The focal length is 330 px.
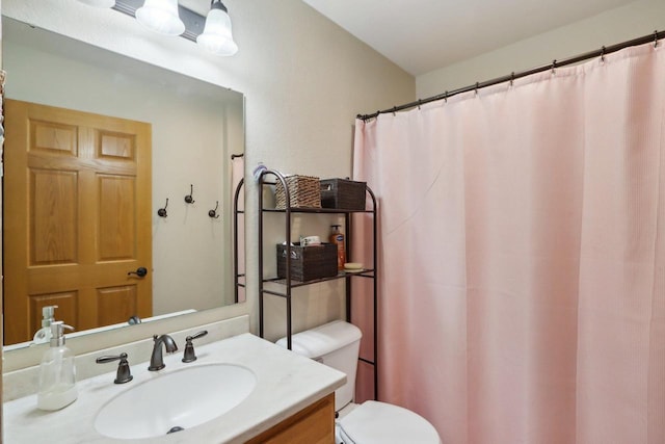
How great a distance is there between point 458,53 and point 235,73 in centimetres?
150

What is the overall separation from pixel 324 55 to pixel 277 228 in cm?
95

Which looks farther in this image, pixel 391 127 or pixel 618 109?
pixel 391 127

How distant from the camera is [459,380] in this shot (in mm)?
1616

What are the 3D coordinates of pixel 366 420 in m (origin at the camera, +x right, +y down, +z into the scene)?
(0.15, 0.86, 1.45)

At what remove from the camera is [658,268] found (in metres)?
1.16

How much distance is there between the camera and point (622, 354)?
122 centimetres

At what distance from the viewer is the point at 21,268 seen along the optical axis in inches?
36.9

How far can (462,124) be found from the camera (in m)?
1.60

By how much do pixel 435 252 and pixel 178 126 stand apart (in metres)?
1.29

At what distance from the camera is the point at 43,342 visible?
93 cm

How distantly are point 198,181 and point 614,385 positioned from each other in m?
1.74

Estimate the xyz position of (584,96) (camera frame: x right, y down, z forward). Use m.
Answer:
(0.99, -0.49, 1.31)

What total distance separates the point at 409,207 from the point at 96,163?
4.48 feet

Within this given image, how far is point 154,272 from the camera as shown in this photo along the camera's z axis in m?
1.19

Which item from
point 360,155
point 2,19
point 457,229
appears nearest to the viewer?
point 2,19

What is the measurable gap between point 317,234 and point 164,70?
0.97 metres

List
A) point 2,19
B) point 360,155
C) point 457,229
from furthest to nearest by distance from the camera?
point 360,155
point 457,229
point 2,19

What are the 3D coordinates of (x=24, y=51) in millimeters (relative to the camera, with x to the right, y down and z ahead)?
(-869, -480, 942)

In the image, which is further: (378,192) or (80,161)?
(378,192)

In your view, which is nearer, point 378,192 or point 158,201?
point 158,201

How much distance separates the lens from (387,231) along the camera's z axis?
6.07 ft

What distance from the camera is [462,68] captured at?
7.36ft
